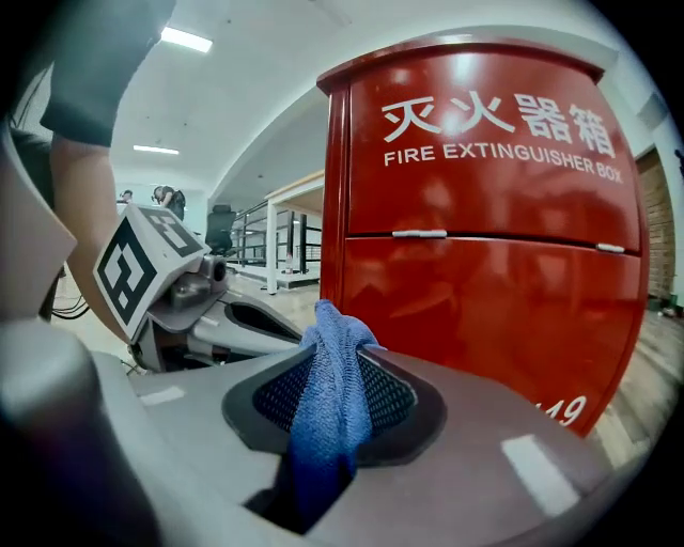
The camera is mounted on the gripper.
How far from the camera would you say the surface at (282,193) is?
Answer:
100.3 cm
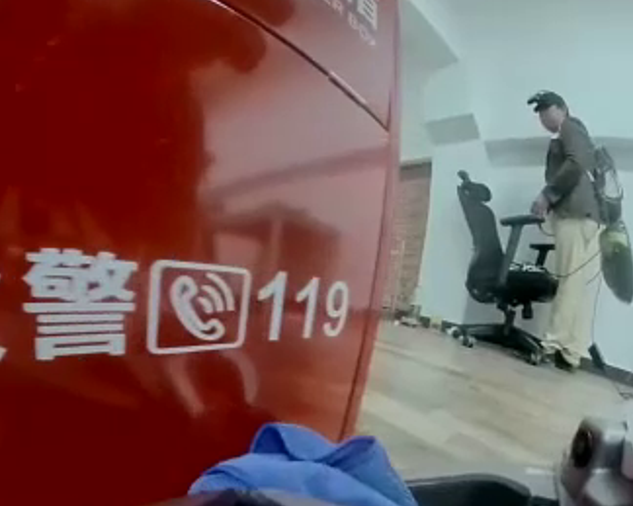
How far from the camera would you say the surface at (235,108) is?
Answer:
12.8 cm
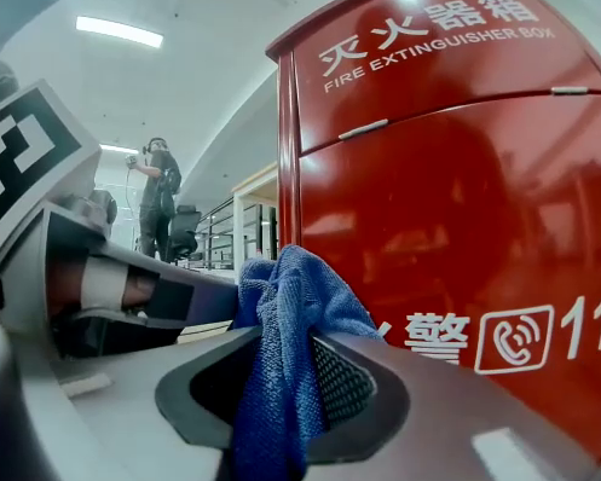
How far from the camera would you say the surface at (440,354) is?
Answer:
8.1 cm
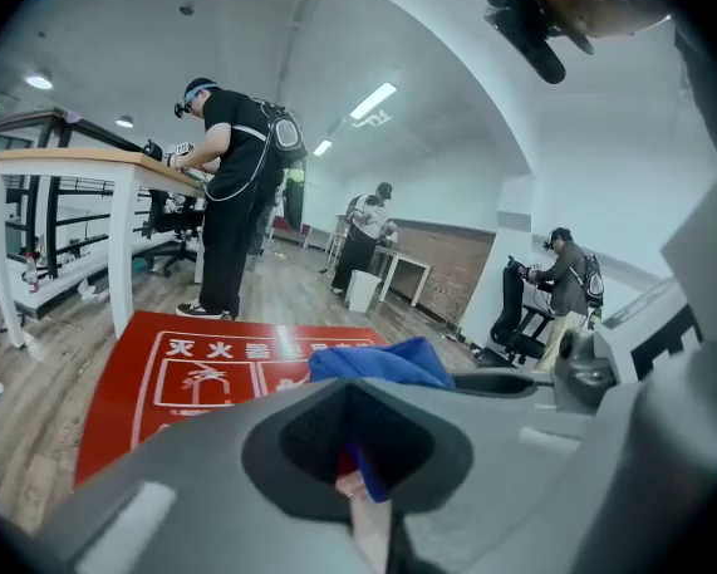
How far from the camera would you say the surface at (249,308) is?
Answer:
128.2 cm
